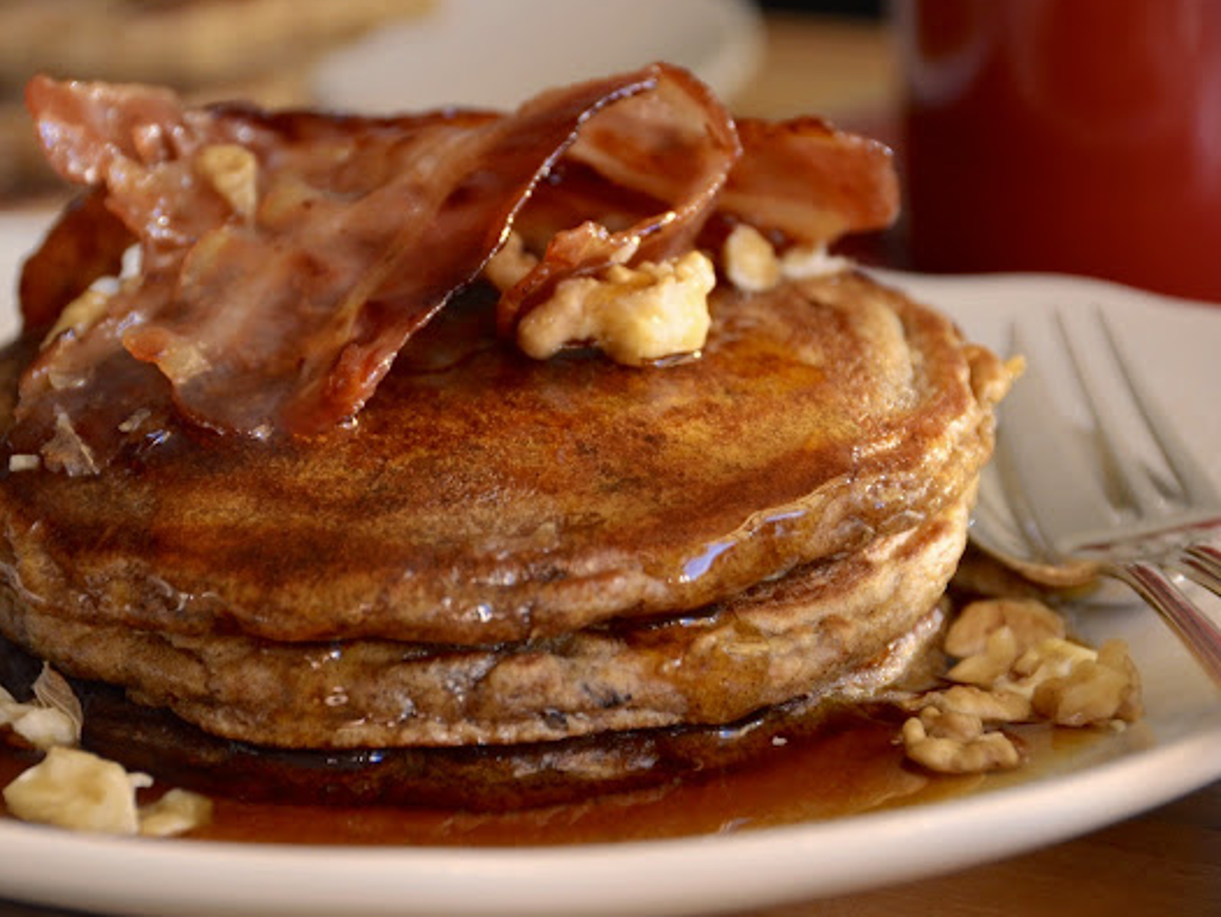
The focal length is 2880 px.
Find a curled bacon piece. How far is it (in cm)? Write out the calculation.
Location: (370, 233)
Endpoints: (22, 302), (885, 149)
Size in the image = sqrt((885 - 22)^2 + (302 - 149)^2) = 876 px
Physical size ≈ 9.8 cm
Distance from the camera = focal length * physical size / size in the image = 2880 * 9.8 / 876 = 32.2 cm
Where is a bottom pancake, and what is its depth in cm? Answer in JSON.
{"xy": [412, 767], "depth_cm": 29.0}
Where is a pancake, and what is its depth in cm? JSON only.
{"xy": [437, 446], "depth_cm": 29.5}
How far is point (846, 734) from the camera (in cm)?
29.8
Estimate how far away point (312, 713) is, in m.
0.287
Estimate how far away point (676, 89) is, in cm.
32.1
